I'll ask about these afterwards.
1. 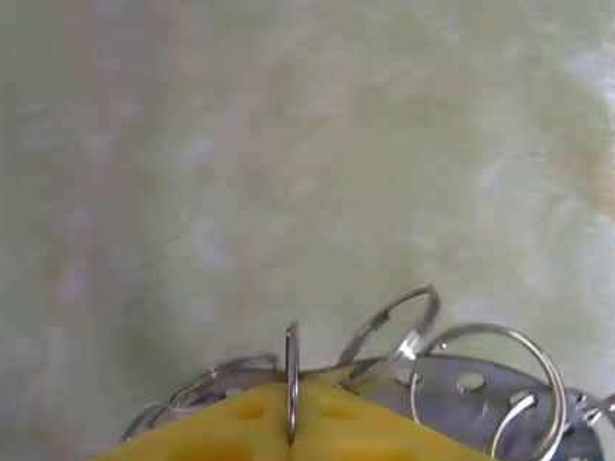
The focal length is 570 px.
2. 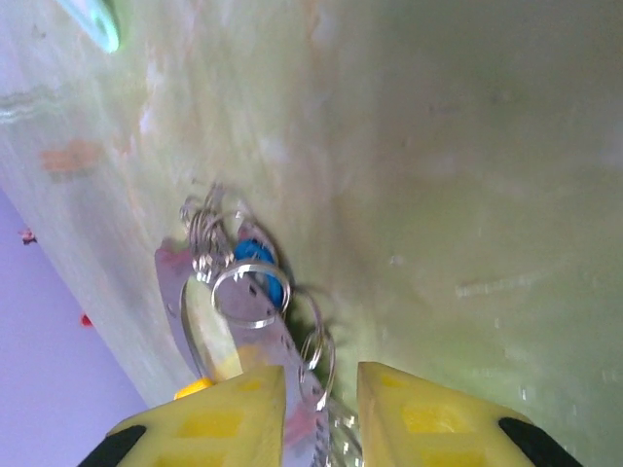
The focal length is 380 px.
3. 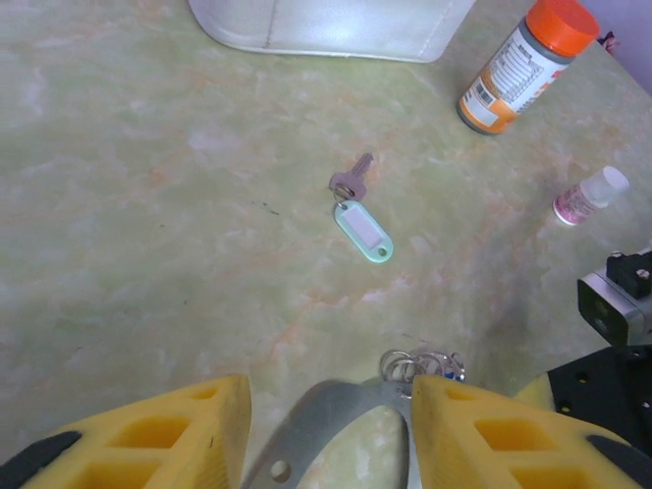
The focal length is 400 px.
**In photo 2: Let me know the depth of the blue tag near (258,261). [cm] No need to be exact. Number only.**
12

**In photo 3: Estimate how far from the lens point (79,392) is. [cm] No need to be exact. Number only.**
18

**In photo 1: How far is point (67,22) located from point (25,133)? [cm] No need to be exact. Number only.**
5

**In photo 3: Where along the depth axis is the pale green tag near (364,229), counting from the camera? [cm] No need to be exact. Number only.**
27

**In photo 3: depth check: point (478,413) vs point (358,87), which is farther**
point (358,87)

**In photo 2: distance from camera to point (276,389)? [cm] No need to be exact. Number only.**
8

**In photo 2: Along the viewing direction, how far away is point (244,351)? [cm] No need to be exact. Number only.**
15

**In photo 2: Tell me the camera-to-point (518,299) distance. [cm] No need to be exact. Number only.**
7

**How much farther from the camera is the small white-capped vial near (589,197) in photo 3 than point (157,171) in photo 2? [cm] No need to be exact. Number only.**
18

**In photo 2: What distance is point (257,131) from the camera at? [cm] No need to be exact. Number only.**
9

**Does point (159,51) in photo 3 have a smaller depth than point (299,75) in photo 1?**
No

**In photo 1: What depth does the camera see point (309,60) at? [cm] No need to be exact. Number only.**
20

